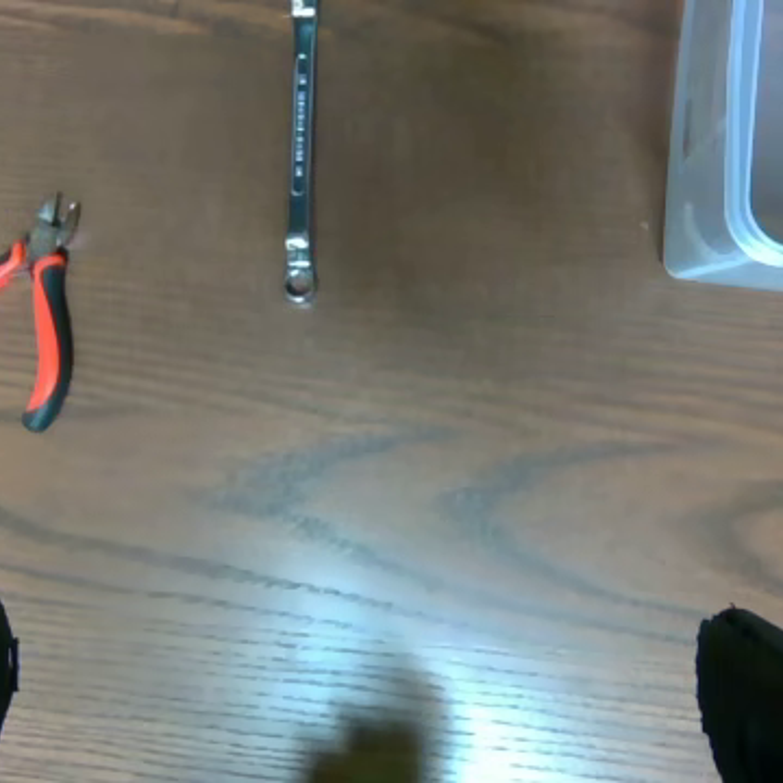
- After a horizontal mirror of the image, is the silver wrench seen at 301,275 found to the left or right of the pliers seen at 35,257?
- Left
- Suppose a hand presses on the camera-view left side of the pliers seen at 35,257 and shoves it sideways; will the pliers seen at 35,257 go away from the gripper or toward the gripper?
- Toward the gripper
